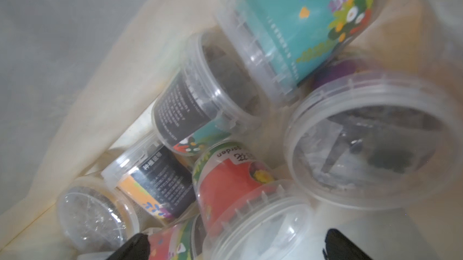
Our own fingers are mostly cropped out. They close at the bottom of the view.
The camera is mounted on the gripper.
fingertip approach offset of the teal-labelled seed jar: 3.8cm
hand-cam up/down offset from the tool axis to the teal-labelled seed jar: Up: 9.5cm
